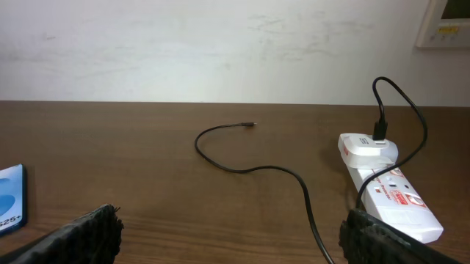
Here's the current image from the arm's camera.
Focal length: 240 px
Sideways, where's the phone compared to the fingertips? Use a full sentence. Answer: The left/right gap between the gripper fingers and the phone measures 0.328 m to the left.
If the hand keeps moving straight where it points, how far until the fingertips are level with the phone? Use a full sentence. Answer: The approach-axis offset between the TCP and the phone is 0.209 m.
